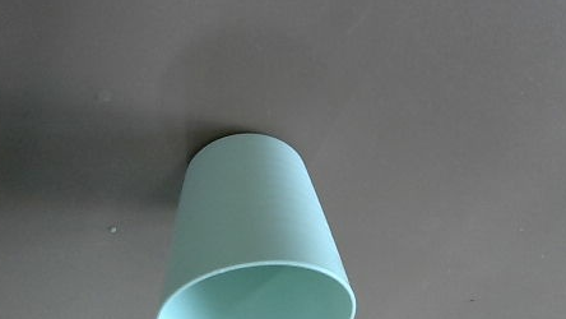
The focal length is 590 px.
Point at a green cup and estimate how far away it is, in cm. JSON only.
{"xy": [258, 296], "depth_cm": 27.3}
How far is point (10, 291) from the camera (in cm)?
32.3
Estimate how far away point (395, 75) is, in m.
0.26
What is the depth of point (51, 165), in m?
0.27
